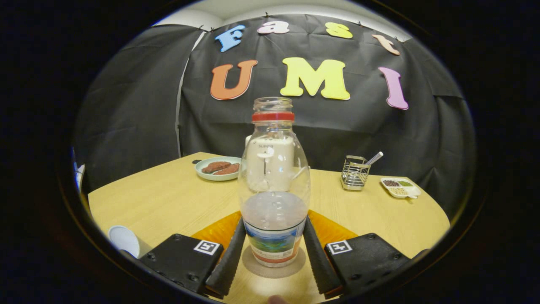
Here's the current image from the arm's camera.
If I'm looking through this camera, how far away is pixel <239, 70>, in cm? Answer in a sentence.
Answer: From the viewpoint of this photo, pixel <239, 70> is 65.9cm away.
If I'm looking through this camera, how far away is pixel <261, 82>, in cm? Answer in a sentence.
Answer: From the viewpoint of this photo, pixel <261, 82> is 63.3cm away.
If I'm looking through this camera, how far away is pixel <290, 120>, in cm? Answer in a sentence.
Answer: From the viewpoint of this photo, pixel <290, 120> is 10.1cm away.
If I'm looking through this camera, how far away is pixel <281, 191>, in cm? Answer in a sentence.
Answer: From the viewpoint of this photo, pixel <281, 191> is 9.7cm away.
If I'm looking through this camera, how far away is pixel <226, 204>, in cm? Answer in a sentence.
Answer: From the viewpoint of this photo, pixel <226, 204> is 29.0cm away.
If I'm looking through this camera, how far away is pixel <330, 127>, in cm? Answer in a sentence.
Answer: From the viewpoint of this photo, pixel <330, 127> is 56.9cm away.
